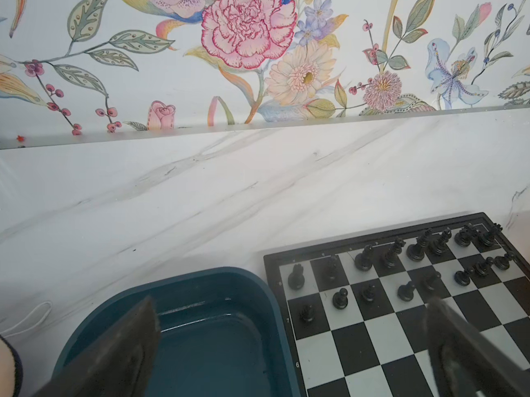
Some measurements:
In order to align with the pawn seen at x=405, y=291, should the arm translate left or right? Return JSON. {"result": "right"}
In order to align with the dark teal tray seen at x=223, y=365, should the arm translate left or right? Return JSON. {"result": "left"}
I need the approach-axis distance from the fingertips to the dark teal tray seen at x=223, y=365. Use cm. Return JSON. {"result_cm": 8.6}
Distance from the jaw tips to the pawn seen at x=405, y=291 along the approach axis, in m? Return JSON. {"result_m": 0.139}
